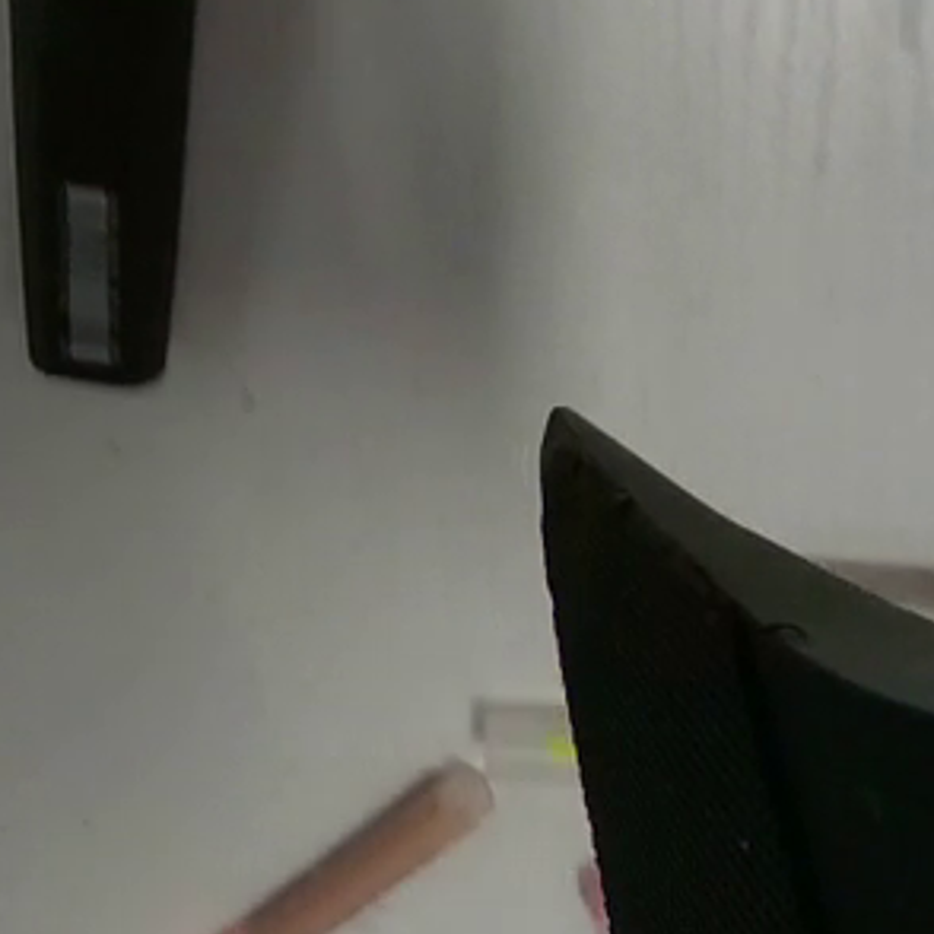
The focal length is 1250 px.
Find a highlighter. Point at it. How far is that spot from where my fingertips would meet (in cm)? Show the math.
Where the fingertips would meet: pixel (246, 430), depth ≈ 14.9 cm
Highlighter: pixel (100, 36), depth ≈ 17.5 cm
Forward = object depth − fingertip depth = 17.5 − 14.9 = 2.6 cm
Right of the fingertips ≈ -2.2 cm
Down from the fingertips ≈ -5.2 cm
Total distance = √(forward² + right² + down²) = √(2.6² + (-2.2)² + (-5.2)²) = 6.2 cm
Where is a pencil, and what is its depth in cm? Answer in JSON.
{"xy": [328, 894], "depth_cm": 27.2}
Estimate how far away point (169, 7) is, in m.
0.17
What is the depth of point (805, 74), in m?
0.18
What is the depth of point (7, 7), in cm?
19.2
